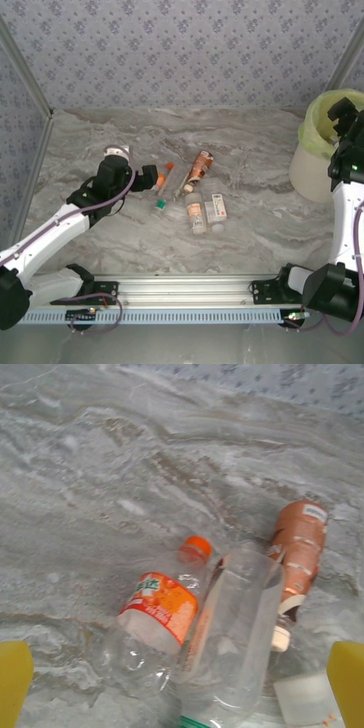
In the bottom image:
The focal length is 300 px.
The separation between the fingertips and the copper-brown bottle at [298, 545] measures 24.9 centimeters.
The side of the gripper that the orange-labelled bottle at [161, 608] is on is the left.
